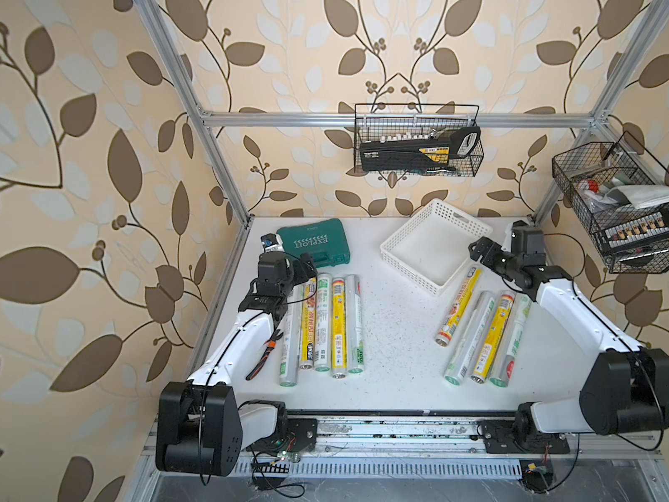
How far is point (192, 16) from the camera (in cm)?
75.6
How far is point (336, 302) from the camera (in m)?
0.954
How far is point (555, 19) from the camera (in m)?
0.757
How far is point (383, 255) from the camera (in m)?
1.064
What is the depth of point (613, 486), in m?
0.693
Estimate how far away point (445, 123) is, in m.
0.923
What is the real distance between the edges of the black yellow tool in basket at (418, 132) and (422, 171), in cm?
10.5
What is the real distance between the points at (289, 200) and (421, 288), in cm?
60.9
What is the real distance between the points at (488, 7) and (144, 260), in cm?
102.2
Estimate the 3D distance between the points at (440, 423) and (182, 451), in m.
0.594
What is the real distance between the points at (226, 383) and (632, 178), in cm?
99.1
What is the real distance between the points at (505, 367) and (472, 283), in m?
0.274
